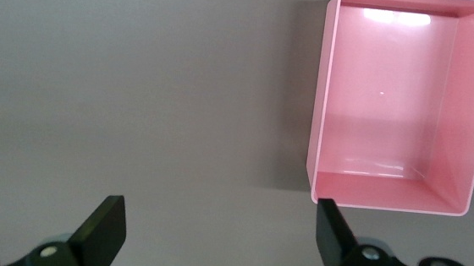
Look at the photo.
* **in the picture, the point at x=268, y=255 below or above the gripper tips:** Below.
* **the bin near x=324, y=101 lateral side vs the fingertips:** Right.
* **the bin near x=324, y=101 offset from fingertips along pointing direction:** 11.9 inches.
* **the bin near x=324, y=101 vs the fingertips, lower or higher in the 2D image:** Higher.
